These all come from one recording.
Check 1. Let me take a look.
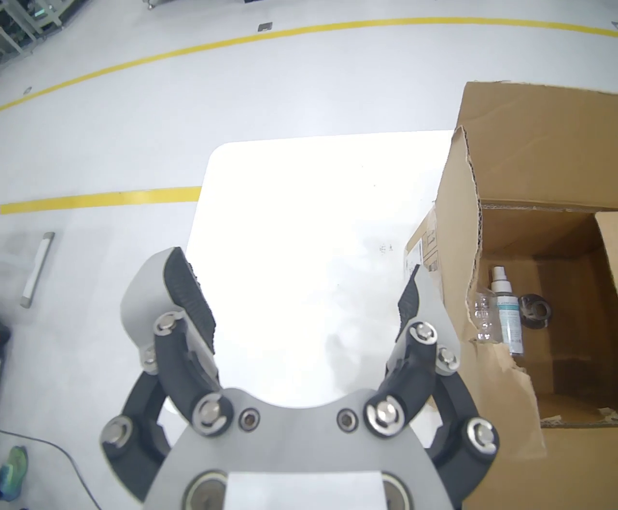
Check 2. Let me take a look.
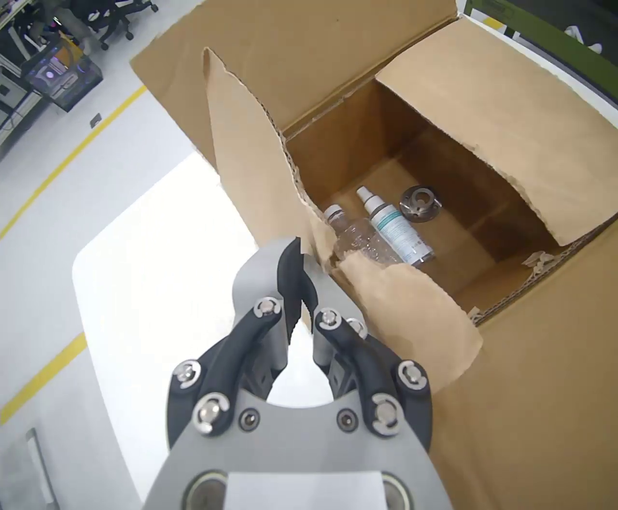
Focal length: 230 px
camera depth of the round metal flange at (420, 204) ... 0.33 metres
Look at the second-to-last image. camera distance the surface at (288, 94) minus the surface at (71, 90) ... -0.46 metres
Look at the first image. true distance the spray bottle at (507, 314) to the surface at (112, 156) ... 2.15 metres
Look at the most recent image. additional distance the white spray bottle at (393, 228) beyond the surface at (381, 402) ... 0.24 metres
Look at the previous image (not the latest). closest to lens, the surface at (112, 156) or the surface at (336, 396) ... The surface at (336, 396)
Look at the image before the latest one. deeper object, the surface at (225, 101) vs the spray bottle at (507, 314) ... The surface at (225, 101)
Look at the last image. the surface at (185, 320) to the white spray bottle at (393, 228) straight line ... 0.37 metres
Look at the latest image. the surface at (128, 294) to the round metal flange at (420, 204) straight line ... 0.54 metres
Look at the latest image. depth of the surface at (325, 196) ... 0.37 metres
